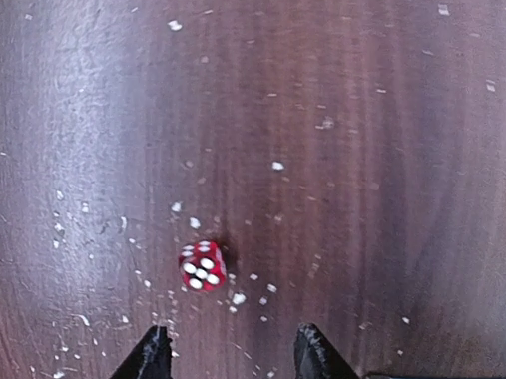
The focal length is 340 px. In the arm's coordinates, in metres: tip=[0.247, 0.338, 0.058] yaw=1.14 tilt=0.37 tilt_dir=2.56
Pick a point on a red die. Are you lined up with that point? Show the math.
Red die: at (202, 267)
Spot straight below the gripper: (227, 279)
Offset right in the image ~ -0.010 m
Offset up in the image ~ 0.012 m
Image right, in the arm's axes = (cos(yaw), sin(yaw)) = (cos(1.14), sin(1.14)) = (0.418, 0.909)
Image up, in the arm's axes = (-sin(yaw), cos(yaw)) = (-0.909, 0.418)
Move = offset right * image right + offset up * image up = -0.010 * (0.418, 0.909) + 0.012 * (-0.909, 0.418) = (-0.015, -0.004) m
Target = tip + move = (0.247, 0.338) + (-0.015, -0.004) = (0.232, 0.334) m
Length of the move = sqrt((-0.015)**2 + (-0.004)**2) = 0.016 m
Lined up (within 0.02 m)? 0.016 < 0.02, so yes
